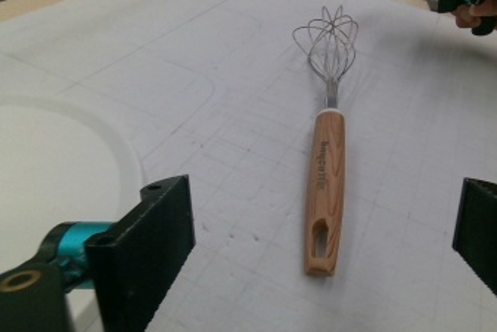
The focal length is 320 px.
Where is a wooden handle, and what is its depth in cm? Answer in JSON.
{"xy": [325, 188], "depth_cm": 19.4}
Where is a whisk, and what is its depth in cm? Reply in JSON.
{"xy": [325, 42], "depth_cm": 37.2}
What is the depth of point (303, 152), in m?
0.240
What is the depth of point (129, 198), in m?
0.180
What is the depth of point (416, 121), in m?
0.288
